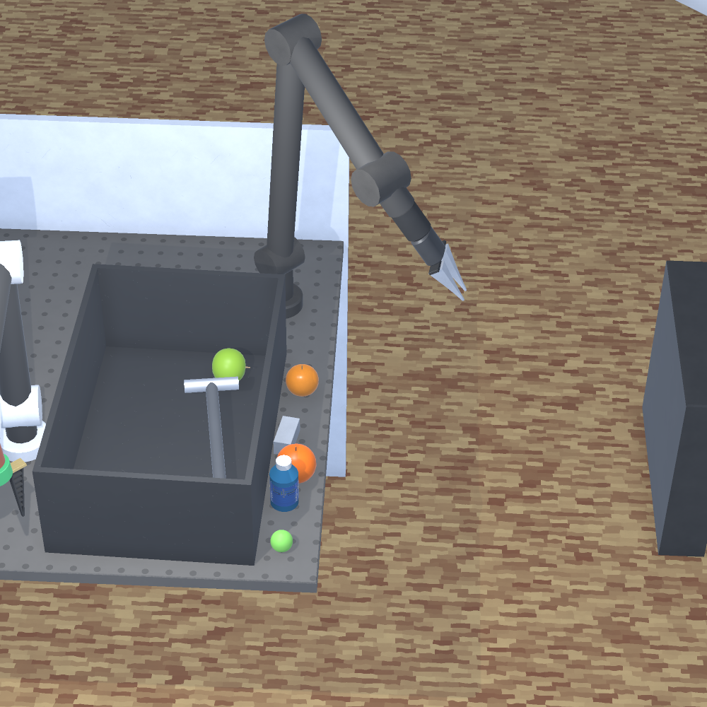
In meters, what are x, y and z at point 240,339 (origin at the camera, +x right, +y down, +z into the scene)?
(-0.239, -0.031, 3.775)

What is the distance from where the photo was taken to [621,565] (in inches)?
173.50

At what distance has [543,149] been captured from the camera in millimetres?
5716

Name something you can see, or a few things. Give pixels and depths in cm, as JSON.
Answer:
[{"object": "bottle", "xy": [283, 485], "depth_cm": 342.0}, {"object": "block", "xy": [286, 433], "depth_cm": 358.1}]

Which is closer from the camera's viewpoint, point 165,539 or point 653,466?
point 165,539

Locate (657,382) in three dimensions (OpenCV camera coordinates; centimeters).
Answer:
(77.7, 7.3, 455.0)

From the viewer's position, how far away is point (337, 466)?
459.8cm

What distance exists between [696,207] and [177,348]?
7.409 feet

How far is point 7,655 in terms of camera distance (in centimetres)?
418.1

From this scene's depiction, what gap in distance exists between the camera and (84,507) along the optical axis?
329.2 centimetres

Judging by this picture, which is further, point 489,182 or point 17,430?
point 489,182

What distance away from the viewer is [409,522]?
4508mm

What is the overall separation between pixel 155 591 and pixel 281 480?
1.032m

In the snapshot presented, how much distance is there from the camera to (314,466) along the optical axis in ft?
11.494

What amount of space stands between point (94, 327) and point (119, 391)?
0.478ft

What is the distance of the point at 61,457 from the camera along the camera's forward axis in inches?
135.00

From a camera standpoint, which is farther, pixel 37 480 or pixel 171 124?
pixel 171 124

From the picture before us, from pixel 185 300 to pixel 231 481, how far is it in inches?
24.02
